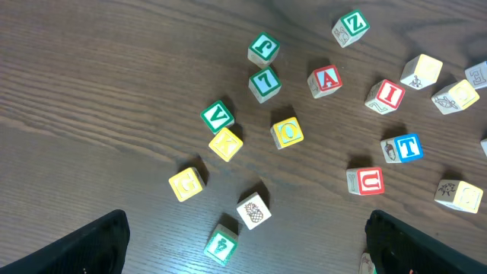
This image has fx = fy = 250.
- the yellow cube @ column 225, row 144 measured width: 3.0 cm
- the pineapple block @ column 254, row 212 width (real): 3.0 cm
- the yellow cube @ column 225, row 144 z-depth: 29.1 cm
